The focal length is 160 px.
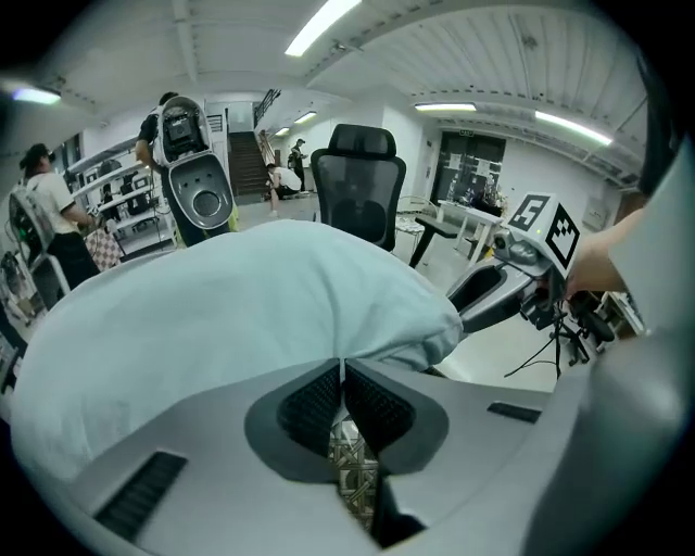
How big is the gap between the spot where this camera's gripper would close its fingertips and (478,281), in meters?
0.200

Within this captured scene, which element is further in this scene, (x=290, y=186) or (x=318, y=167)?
(x=290, y=186)

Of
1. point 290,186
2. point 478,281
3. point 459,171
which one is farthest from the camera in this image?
point 459,171

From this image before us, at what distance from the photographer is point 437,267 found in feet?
6.259

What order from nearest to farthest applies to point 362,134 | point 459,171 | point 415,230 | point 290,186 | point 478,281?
point 478,281, point 362,134, point 415,230, point 290,186, point 459,171

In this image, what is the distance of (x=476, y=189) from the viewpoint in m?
3.470

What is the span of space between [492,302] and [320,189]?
0.866 m

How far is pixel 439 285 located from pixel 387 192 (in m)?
1.248

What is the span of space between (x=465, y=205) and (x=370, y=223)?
61.38 inches

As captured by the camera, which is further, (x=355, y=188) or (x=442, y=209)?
(x=442, y=209)

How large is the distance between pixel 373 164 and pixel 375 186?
0.391ft

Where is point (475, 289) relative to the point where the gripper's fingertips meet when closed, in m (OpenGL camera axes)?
(0.176, 0.038, -0.082)

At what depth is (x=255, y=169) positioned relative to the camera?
4.146 m

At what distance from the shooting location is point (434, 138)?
10.979ft

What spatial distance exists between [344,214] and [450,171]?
5.148m

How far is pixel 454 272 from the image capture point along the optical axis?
1.876 m

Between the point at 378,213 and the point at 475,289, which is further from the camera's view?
the point at 378,213

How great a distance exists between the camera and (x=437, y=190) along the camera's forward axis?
433.8 cm

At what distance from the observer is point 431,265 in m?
1.926

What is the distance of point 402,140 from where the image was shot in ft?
9.507

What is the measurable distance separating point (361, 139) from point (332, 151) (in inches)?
6.45

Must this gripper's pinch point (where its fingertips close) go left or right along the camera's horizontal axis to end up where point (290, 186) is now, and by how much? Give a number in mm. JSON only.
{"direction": "left", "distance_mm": 1138}

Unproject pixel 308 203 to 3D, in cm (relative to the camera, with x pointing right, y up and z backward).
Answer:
(-84.1, 184.0, -374.7)

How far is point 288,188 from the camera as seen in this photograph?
3206mm

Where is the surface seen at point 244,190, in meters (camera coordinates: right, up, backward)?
(-2.980, 2.676, -4.167)

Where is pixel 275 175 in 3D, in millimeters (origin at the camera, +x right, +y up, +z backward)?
(-1390, 2117, -2877)
